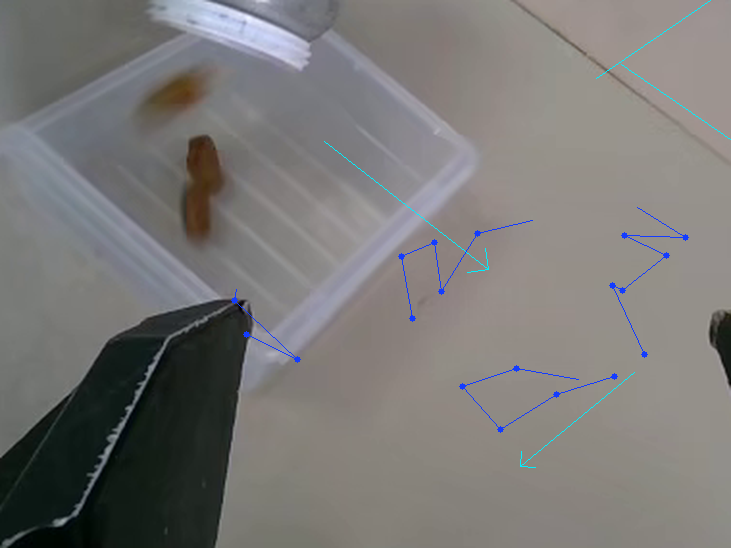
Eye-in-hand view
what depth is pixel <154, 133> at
10.4 inches
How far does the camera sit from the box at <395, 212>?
10.7 inches
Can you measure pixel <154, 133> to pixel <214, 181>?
1.1 inches
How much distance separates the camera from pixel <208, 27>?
7.7 inches
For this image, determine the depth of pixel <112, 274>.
9.4 inches
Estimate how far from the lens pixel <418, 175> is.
11.3 inches
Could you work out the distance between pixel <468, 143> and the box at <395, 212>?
1.6 inches
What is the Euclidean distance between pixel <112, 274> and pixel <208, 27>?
3.3 inches
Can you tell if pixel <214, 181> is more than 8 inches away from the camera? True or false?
true
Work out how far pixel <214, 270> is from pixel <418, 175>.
3.4 inches
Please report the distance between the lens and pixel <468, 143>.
11.2 inches
